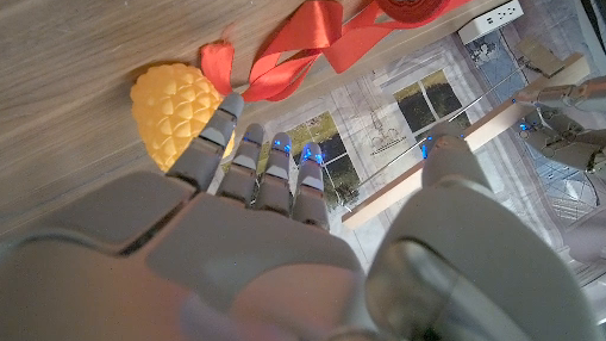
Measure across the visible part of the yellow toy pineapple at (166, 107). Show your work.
Physical size ≈ 7.7 cm
Edge pixels: (142, 136), (198, 70)
Size in pixels = √((198 − 142)² + (136 − 70)²) = 87 px
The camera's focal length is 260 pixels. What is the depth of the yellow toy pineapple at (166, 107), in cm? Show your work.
Depth = focal length × physical size / size in pixels = 260 × 7.7 / 87 = 23.0 cm
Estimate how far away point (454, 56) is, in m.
0.794
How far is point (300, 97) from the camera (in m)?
0.652
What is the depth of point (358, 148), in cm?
76.3
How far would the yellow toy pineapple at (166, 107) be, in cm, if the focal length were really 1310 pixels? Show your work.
Depth = focal length × physical size / size in pixels = 1310 × 7.7 / 87 = 115.9 cm
